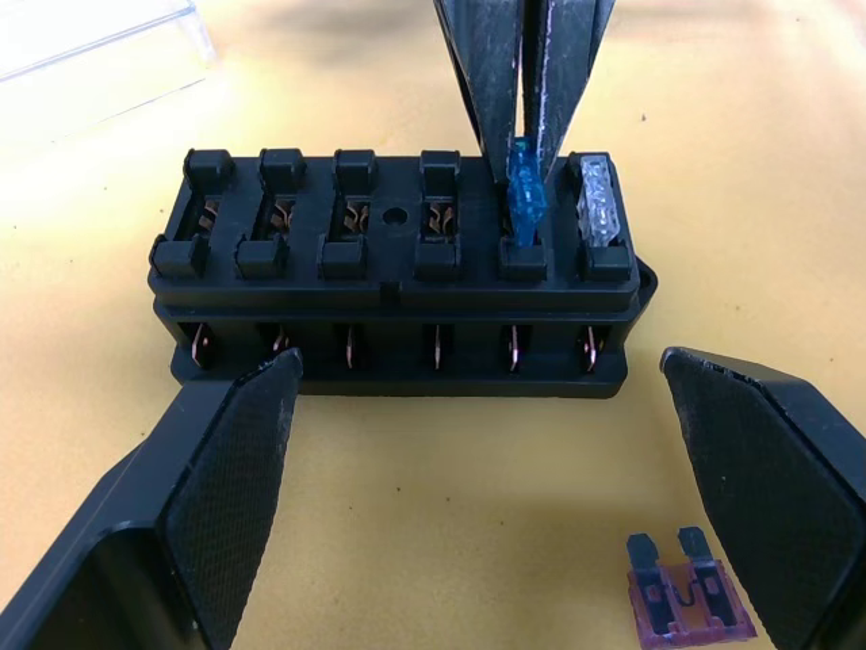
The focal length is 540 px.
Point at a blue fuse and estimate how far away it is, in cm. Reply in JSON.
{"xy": [524, 203], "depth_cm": 9.1}
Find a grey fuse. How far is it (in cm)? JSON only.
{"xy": [596, 203], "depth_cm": 9.4}
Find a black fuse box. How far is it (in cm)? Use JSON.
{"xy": [394, 318], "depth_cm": 9.8}
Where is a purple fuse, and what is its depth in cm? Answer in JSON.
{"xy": [689, 601], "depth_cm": 8.5}
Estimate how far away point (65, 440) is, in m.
0.108
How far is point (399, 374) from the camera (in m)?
0.107
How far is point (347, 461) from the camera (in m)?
0.105
